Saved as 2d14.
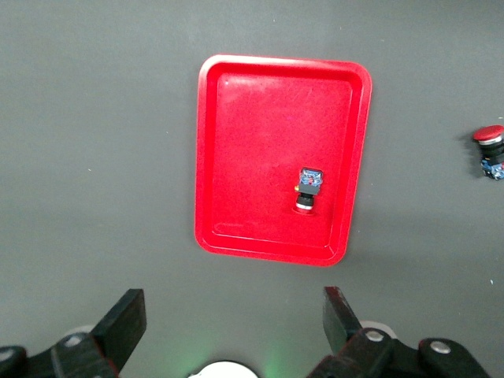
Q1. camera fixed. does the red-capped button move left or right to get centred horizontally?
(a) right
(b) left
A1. b

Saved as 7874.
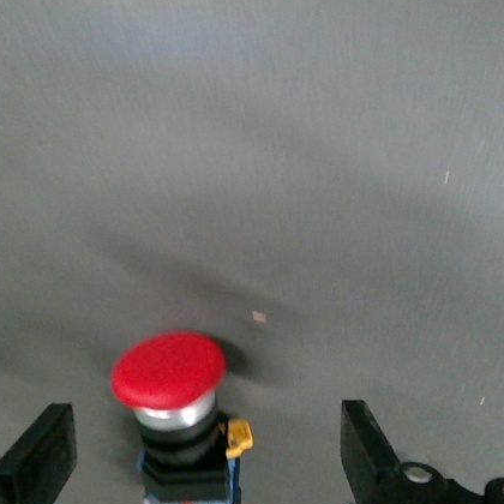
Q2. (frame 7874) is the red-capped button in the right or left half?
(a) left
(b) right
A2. a

